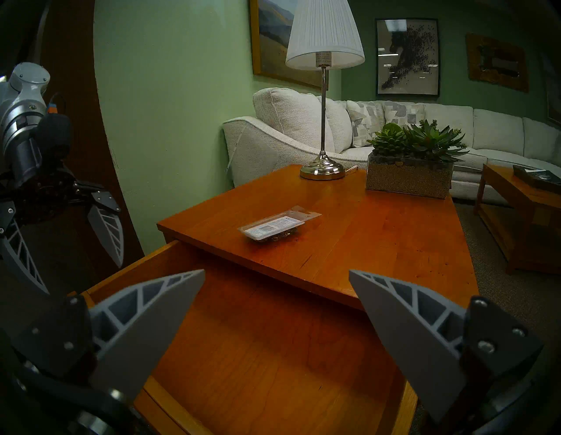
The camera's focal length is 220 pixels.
Q1. Which one is more in the foreground, the surface at (419, 288) or the surface at (410, 227)?
A1. The surface at (419, 288).

Q2. Give me the depth of the surface at (251, 259). Use centimeters. Roughly is fine. Say it as you would aloud.
A2. Thirty-one centimetres.

Q3. Of the surface at (183, 335) and the surface at (441, 46), which lies nearer to the camera?
A3. The surface at (183, 335).

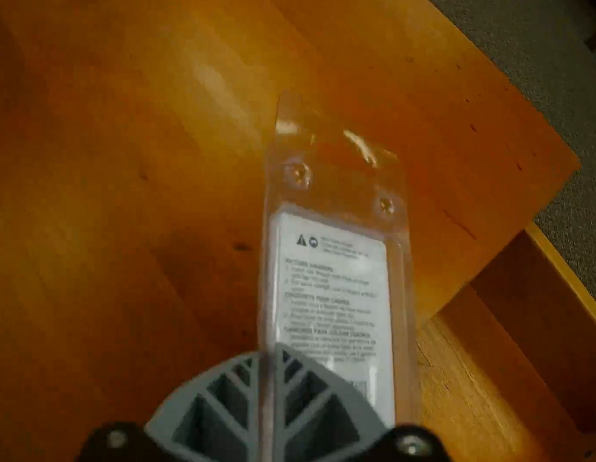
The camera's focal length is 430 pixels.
Q4. Which one is more in the foreground, the surface at (92, 79) or the surface at (389, 213)?
A4. The surface at (389, 213).

Q5. Give me the depth of the surface at (506, 291). Use centimeters. Roughly is fine. Say it as you would aloud.
A5. Thirty-two centimetres.

Q6. Of the surface at (545, 421) and the surface at (56, 180), which lies nearer to the camera?
A6. The surface at (56, 180).

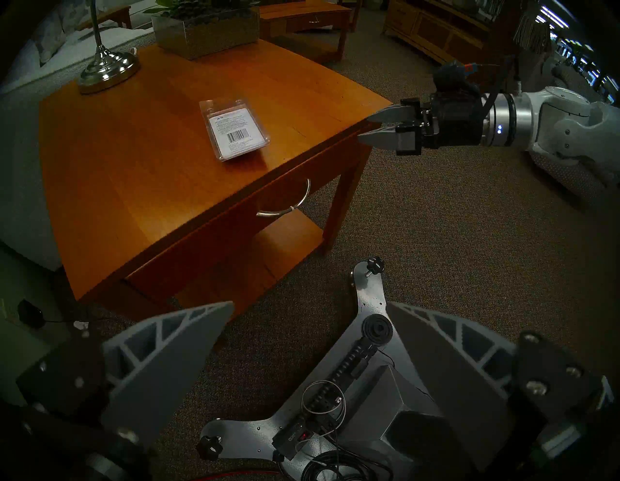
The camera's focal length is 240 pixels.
Q7. Which one is more in the foreground, the surface at (368, 180) or the surface at (196, 352)?
A7. The surface at (196, 352).

Q8. Give me the depth of the surface at (321, 123). Use centimeters. Roughly is fine. Say it as you would aloud.
A8. Thirty-six centimetres.

Q9. Of the surface at (508, 124) and the surface at (97, 316), which lies nearer to the camera?
A9. The surface at (508, 124).

